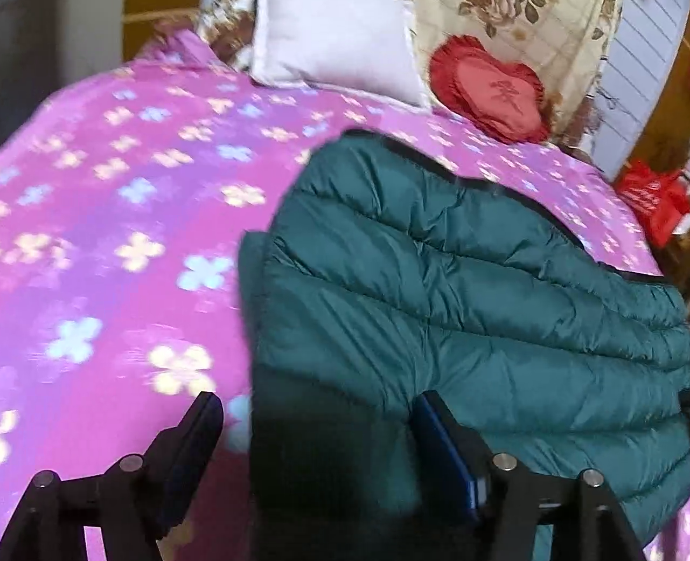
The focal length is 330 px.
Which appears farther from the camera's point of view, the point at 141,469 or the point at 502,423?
the point at 502,423

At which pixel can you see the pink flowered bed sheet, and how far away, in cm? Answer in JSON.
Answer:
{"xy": [67, 228], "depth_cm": 21.9}

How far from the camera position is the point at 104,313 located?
181 mm

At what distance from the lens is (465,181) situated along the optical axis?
0.562 feet

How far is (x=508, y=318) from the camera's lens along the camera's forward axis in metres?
0.139

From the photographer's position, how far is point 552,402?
0.120 metres

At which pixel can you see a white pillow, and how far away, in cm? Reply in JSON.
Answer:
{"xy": [335, 39], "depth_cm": 58.0}

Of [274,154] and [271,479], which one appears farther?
[274,154]

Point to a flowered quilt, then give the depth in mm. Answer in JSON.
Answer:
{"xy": [149, 190], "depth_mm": 276}

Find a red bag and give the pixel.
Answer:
(653,200)

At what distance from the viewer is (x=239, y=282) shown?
22.8 cm

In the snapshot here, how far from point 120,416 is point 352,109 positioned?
585 mm

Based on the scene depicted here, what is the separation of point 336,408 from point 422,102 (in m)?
0.797

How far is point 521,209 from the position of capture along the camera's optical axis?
0.167 m

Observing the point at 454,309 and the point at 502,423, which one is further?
the point at 454,309

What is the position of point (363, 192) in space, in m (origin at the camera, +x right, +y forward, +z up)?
(0.009, 0.154, 0.042)

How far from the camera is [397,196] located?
15.6cm

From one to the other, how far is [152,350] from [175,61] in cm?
74.3

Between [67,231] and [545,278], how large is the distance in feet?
1.192

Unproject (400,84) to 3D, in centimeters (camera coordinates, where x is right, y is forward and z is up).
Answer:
(13.5, 66.4, 45.5)

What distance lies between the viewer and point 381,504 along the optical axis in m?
0.084

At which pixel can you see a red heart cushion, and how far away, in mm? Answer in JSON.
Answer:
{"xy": [491, 88], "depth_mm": 818}
